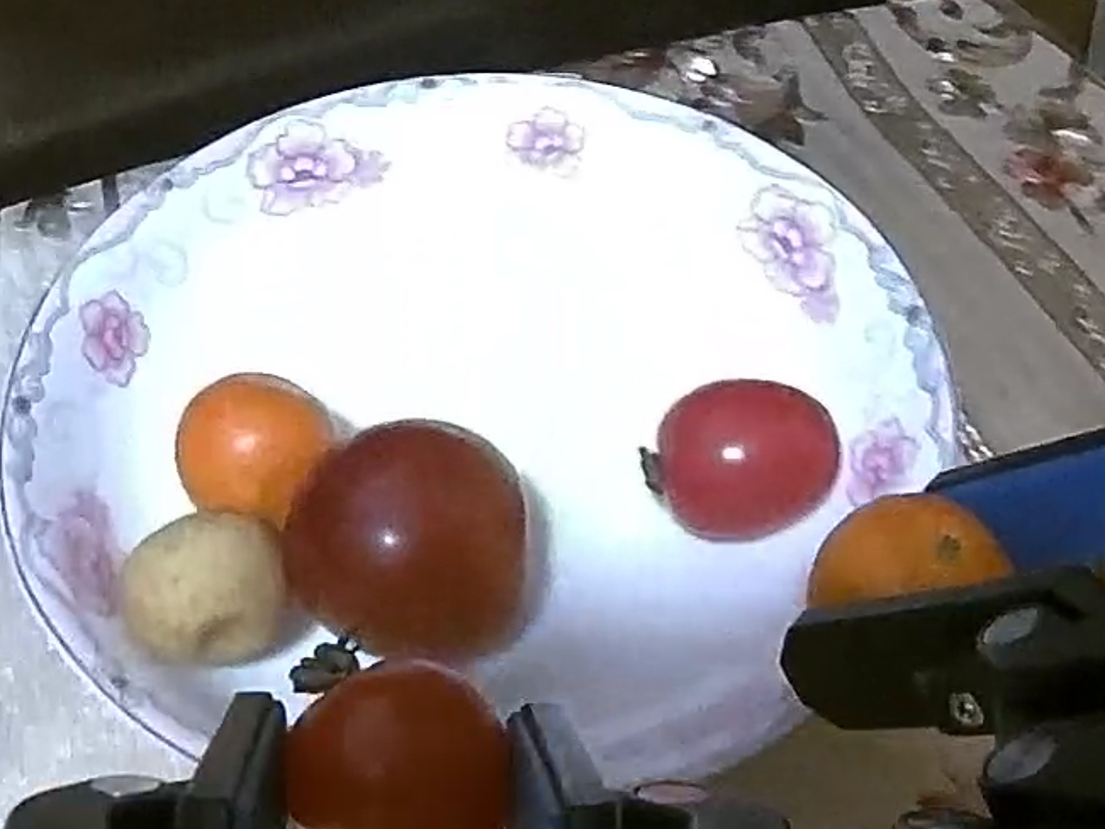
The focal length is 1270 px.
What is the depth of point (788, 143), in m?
0.31
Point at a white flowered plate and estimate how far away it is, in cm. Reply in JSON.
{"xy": [469, 208], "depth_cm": 28.4}
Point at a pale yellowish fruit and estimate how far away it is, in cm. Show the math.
Pixel: (202, 586)
Opposite edges: (123, 621), (282, 568)
Size in the image = sqrt((282 - 123)**2 + (621 - 568)**2) = 168 px
Physical size ~ 2.8 cm
Depth = focal length * physical size / size in the image = 1270 * 2.8 / 168 = 21.2 cm
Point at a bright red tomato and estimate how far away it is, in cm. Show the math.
Pixel: (747, 456)
Opposite edges: (742, 379), (742, 542)
Size in the image = 542 - 379 = 163 px
Physical size ~ 2.9 cm
Depth = focal length * physical size / size in the image = 1270 * 2.9 / 163 = 22.6 cm
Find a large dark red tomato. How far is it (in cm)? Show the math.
Pixel: (406, 537)
Opposite edges: (286, 520), (538, 559)
Size in the image = sqrt((538 - 286)**2 + (559 - 520)**2) = 255 px
Physical size ~ 4.2 cm
Depth = focal length * physical size / size in the image = 1270 * 4.2 / 255 = 20.9 cm
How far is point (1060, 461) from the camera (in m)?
0.15
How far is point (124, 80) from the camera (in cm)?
30.3
